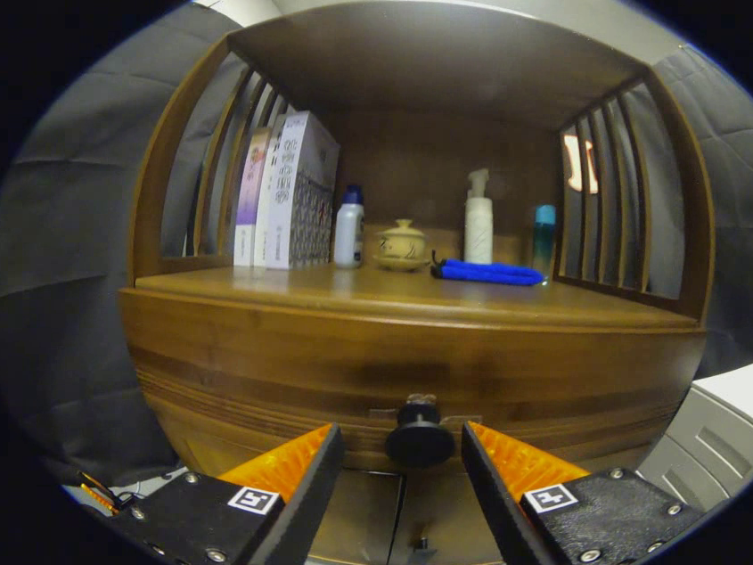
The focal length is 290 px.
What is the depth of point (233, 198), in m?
0.324
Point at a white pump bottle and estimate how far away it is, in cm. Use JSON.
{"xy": [478, 219], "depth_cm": 42.1}
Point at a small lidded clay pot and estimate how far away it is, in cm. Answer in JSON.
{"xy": [401, 245], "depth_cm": 39.3}
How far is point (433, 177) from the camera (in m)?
0.484
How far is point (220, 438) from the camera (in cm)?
18.6
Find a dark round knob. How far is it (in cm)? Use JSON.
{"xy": [418, 437], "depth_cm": 13.1}
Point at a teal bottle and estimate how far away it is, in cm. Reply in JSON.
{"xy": [544, 236], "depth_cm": 41.5}
